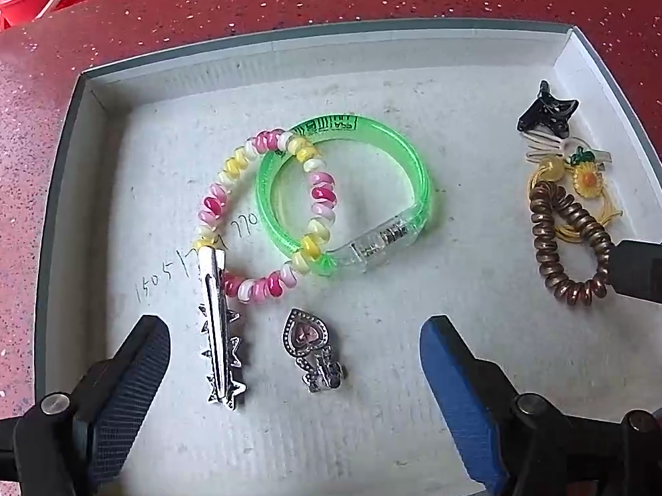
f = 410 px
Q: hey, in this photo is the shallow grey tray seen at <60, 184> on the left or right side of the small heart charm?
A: left
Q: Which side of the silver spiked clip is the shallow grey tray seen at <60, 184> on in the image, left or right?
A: left
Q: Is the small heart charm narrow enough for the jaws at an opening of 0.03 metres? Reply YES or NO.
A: YES.
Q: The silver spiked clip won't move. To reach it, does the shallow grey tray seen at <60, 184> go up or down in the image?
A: down
